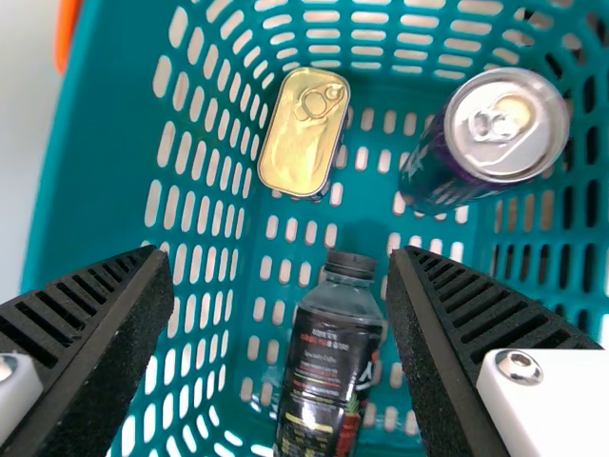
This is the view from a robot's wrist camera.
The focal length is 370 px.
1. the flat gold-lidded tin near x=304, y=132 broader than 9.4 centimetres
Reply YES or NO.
NO.
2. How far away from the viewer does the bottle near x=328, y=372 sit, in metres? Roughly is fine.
About 0.26 metres.
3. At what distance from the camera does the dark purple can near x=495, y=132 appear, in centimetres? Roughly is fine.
About 17 centimetres.
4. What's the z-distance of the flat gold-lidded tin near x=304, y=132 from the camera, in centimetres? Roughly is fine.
About 29 centimetres.
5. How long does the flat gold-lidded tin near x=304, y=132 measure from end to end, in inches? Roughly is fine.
About 4 inches.
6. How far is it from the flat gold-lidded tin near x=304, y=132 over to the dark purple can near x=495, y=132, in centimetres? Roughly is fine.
About 15 centimetres.
